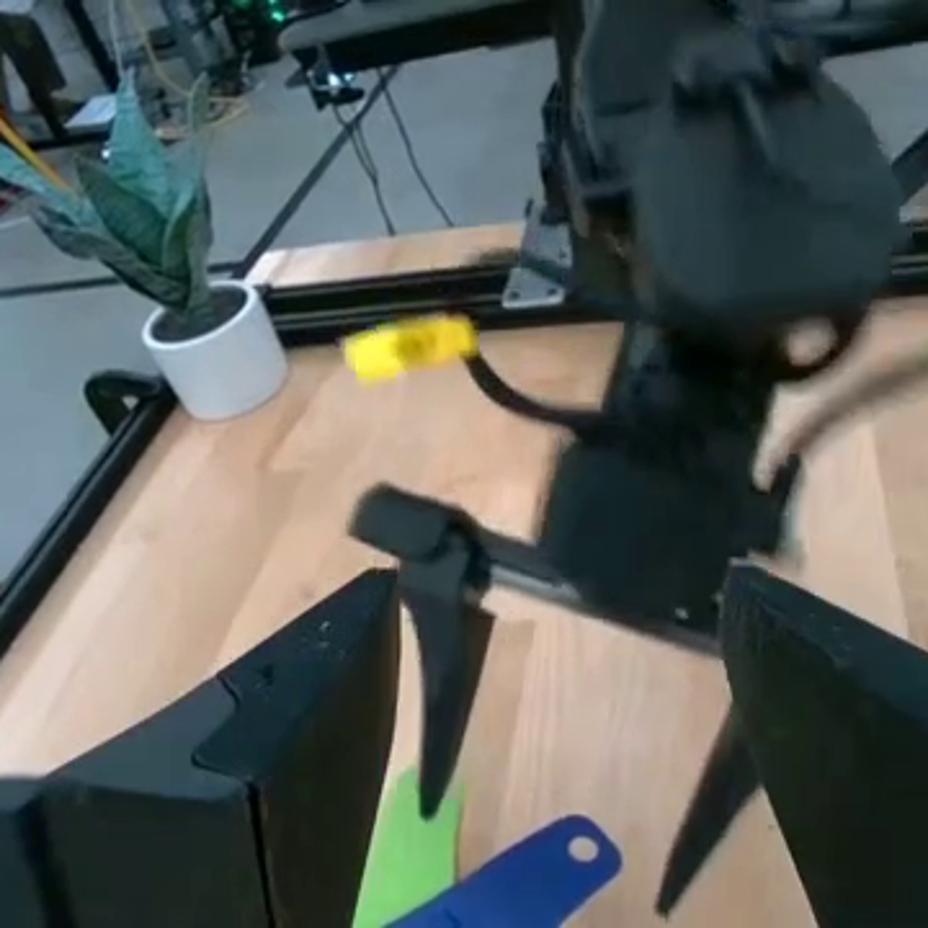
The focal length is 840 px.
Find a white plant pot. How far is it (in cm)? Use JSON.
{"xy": [225, 369], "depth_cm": 66.2}
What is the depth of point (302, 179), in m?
3.52
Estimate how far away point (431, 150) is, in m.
3.26
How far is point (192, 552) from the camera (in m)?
0.58
